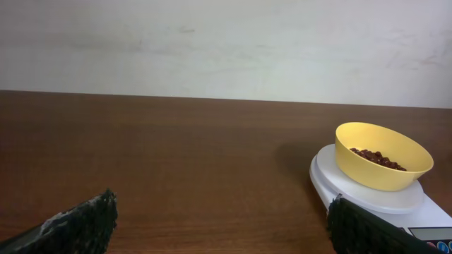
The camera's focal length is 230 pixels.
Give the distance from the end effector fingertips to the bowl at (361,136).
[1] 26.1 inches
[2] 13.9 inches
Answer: 2
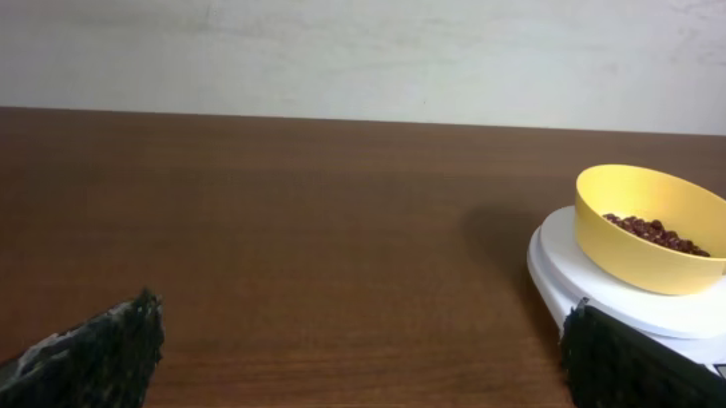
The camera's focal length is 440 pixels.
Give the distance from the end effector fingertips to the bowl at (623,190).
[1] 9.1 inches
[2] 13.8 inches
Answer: 2
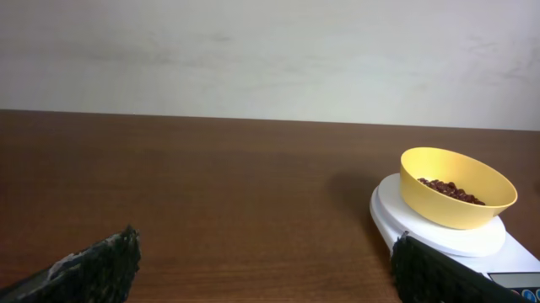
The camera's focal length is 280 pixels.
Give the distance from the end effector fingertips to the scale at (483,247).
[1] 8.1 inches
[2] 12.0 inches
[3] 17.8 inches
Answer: 2
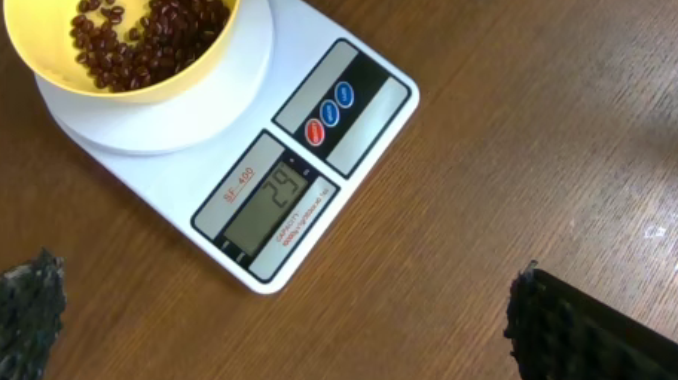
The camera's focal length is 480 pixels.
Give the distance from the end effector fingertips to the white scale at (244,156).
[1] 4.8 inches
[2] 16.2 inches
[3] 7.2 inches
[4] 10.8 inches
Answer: 3
